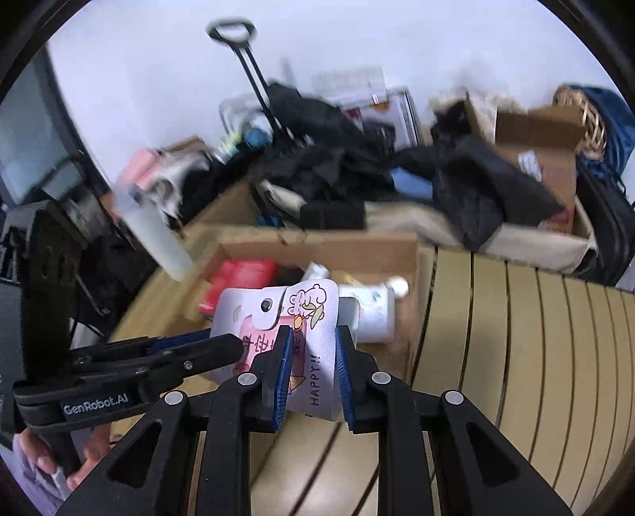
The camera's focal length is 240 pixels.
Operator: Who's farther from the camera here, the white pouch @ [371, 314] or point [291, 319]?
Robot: The white pouch @ [371, 314] is the more distant one.
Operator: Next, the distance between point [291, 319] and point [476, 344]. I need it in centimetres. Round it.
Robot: My estimate is 24 centimetres.
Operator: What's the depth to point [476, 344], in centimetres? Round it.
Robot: About 23 centimetres.
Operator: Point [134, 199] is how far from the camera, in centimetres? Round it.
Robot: 32 centimetres, roughly.
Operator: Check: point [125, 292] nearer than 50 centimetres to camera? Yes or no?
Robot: no
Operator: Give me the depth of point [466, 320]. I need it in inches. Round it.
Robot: It's roughly 10 inches from the lens.
